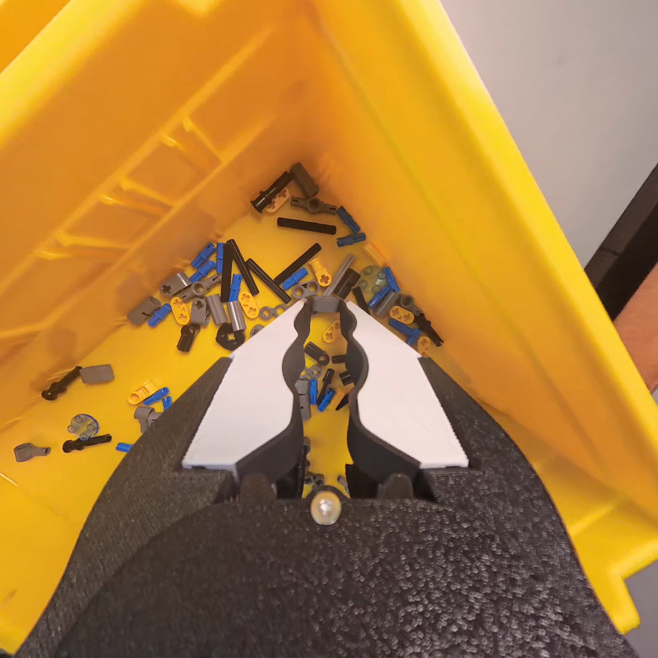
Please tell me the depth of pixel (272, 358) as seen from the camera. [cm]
Pixel (272, 358) sits about 9.4 cm away.

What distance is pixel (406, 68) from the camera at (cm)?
The camera is 5.7 cm from pixel (406, 68).

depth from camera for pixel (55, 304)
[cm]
It's about 10.0 cm away.

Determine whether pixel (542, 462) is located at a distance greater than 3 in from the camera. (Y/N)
Y

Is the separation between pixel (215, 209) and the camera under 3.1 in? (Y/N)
N

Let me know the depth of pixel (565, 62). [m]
Somewhere near 0.142 m.

